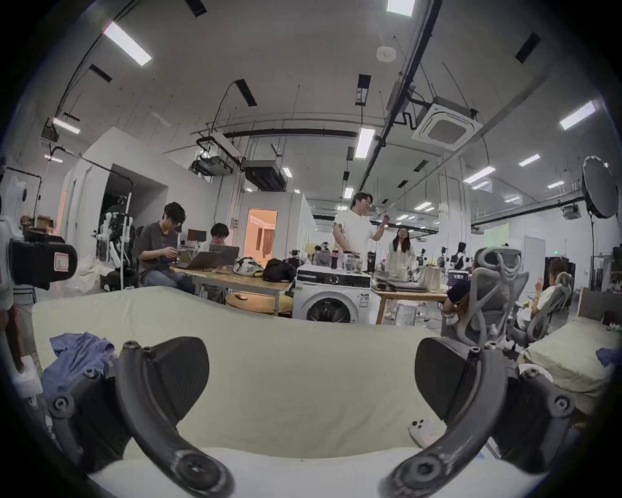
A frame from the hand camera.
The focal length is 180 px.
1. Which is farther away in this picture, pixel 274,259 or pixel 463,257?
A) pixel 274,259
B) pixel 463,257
B
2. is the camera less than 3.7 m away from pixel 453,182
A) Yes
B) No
B
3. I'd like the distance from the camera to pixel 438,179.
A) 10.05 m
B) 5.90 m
B
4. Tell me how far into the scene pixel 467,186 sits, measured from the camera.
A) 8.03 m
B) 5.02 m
B
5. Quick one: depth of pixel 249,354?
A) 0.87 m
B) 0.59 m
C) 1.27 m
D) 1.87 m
B
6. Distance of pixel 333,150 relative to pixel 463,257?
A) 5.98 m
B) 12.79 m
A
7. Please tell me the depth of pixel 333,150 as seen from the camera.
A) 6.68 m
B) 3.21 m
A
